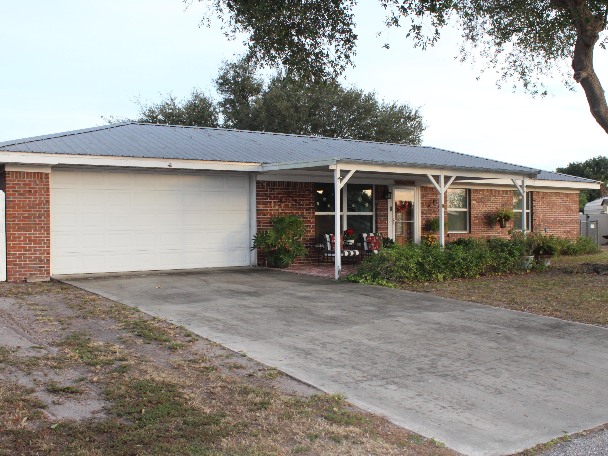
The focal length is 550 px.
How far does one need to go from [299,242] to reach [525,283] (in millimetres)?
5354

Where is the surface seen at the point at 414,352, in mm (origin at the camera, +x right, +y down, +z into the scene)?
(1138, 1276, 5596)

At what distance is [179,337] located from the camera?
238 inches

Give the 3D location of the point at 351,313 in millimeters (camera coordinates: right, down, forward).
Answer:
(668, 1188, 7594)

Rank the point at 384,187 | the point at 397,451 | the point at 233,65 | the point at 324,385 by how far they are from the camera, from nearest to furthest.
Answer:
1. the point at 397,451
2. the point at 324,385
3. the point at 384,187
4. the point at 233,65

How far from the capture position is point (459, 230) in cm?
1770

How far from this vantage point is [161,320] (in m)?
6.84

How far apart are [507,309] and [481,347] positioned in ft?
8.16

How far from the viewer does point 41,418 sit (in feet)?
11.9

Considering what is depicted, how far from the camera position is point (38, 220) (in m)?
10.8

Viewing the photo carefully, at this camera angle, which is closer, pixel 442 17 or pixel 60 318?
pixel 60 318

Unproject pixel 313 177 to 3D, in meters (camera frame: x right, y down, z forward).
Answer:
(0.25, -1.32, 14.21)

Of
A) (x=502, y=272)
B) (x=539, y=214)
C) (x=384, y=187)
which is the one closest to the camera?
(x=502, y=272)

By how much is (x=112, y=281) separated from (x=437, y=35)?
25.6 feet

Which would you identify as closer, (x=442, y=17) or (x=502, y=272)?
(x=442, y=17)

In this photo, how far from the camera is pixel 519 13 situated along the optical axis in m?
13.2

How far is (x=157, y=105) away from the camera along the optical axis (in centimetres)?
3149

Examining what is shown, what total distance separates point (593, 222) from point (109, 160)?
22.6 meters

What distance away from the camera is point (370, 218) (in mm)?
15665

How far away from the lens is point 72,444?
10.6ft

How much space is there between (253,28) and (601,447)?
9.98 meters

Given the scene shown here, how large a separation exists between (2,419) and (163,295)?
5.39 metres
